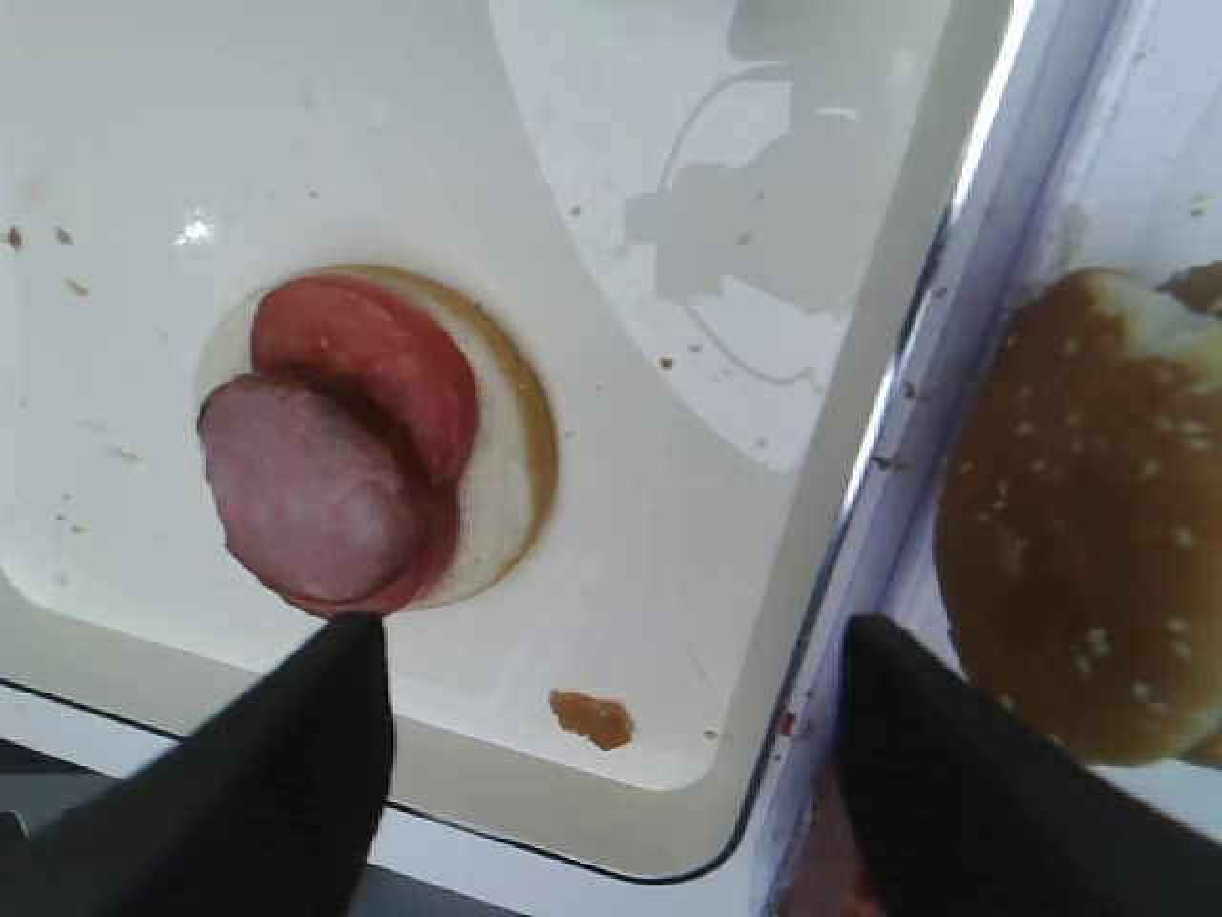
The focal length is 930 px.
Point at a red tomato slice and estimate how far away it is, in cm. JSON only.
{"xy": [337, 325], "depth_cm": 21.2}
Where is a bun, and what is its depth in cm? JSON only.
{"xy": [1079, 511], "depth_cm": 13.9}
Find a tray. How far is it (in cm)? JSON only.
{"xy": [690, 195], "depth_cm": 20.7}
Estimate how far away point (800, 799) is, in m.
0.268
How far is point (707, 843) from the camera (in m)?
0.259
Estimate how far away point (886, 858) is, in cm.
10.2
